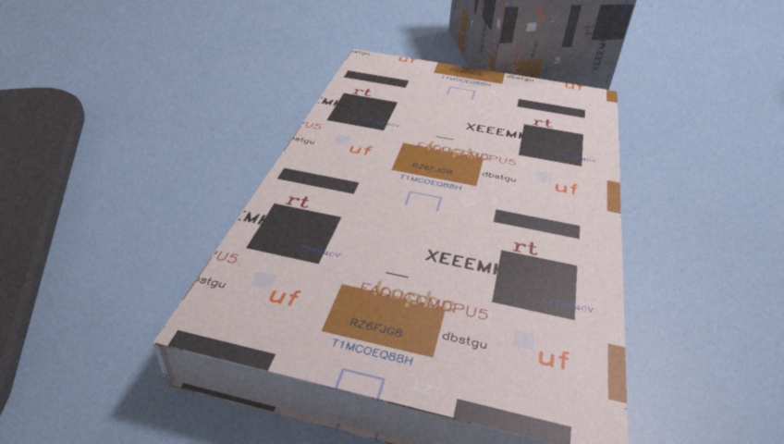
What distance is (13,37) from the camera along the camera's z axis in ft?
1.311

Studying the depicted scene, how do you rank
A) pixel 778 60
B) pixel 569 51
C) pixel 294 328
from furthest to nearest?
pixel 778 60
pixel 569 51
pixel 294 328

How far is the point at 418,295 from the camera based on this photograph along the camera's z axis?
218mm

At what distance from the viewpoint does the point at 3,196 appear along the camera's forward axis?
10.59 inches

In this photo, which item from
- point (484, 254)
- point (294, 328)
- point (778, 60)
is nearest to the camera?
point (294, 328)

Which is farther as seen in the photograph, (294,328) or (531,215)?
(531,215)

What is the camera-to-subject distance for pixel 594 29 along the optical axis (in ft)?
1.115

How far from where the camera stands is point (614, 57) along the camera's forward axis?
1.162 ft

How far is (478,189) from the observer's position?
0.265 metres

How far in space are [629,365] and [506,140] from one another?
0.116 meters

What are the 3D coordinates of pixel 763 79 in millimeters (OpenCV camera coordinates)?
(239, -92, 403)

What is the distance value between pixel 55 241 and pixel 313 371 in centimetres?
14.3

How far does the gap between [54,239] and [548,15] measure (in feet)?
0.860

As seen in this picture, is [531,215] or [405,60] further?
[405,60]

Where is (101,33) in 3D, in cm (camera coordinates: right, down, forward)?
(-19.0, -12.3, 40.9)

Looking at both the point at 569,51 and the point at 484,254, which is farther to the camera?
the point at 569,51

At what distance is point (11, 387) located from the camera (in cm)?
20.9

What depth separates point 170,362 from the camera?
0.208m

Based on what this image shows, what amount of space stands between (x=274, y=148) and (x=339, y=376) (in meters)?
0.161

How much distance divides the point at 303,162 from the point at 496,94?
4.47 inches

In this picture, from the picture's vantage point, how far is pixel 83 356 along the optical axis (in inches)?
8.74

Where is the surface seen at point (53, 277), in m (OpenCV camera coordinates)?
(-0.135, 0.022, 0.249)

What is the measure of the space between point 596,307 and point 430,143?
0.362ft
